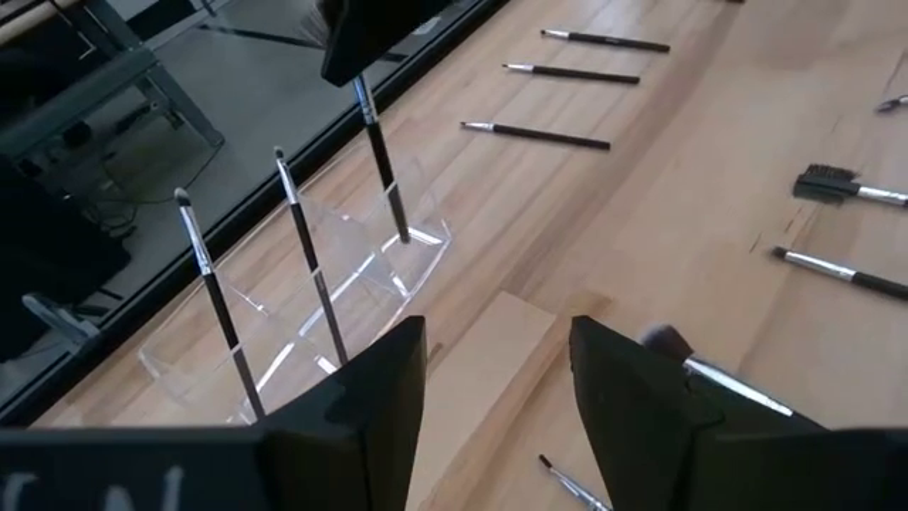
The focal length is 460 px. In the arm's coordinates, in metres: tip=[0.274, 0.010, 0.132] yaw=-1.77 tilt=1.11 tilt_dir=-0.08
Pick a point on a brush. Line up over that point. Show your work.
Brush: at (825, 185)
Going straight down, the gripper lands at: (555, 507)
Error right in the image ≈ 0.185 m
Error up in the image ≈ 0.159 m
Image right, in the arm's axes = (cos(yaw), sin(yaw)) = (cos(-1.77), sin(-1.77)) = (-0.198, -0.980)
Image up, in the arm's axes = (-sin(yaw), cos(yaw)) = (0.980, -0.198)
Move = error right × image right + error up × image up = 0.185 × (-0.198, -0.980) + 0.159 × (0.980, -0.198) = (0.119, -0.213) m
Target = tip + move = (0.274, 0.010) + (0.119, -0.213) = (0.393, -0.203) m
Length of the move = √(0.119² + (-0.213)²) = 0.244 m
Already lined up (within 0.02 m)? 0.244 ≥ 0.02, so no
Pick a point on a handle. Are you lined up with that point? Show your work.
Handle: at (871, 283)
Going straight down, the gripper lands at: (555, 507)
Error right in the image ≈ 0.173 m
Error up in the image ≈ 0.089 m
Image right, in the arm's axes = (cos(yaw), sin(yaw)) = (cos(-1.77), sin(-1.77)) = (-0.198, -0.980)
Image up, in the arm's axes = (-sin(yaw), cos(yaw)) = (0.980, -0.198)
Move = error right × image right + error up × image up = 0.173 × (-0.198, -0.980) + 0.089 × (0.980, -0.198) = (0.053, -0.187) m
Target = tip + move = (0.274, 0.010) + (0.053, -0.187) = (0.327, -0.177) m
Length of the move = √(0.053² + (-0.187)²) = 0.194 m
Lined up (within 0.02 m)? 0.194 ≥ 0.02, so no
